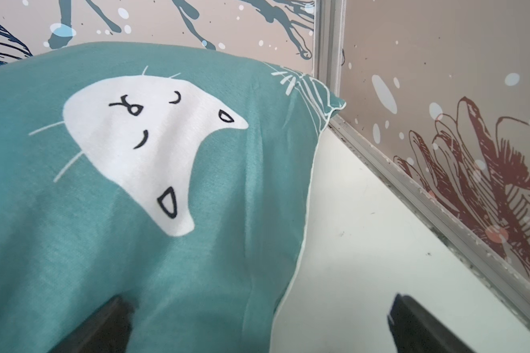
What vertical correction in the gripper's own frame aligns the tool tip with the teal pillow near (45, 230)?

Up by 26 mm.

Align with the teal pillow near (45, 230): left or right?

Left.

